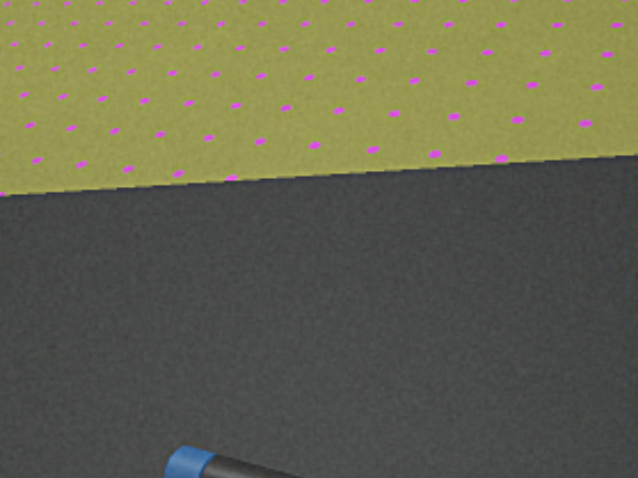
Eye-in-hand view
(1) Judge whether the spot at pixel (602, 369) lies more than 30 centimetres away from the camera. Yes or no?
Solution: no
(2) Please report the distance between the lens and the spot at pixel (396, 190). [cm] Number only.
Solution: 30.1
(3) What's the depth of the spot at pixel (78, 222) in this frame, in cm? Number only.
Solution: 33.0
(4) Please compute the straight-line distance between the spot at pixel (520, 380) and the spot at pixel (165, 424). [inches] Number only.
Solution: 4.1
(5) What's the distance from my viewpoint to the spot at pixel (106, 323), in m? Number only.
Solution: 0.280
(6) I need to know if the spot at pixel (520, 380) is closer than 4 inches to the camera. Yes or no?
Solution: no
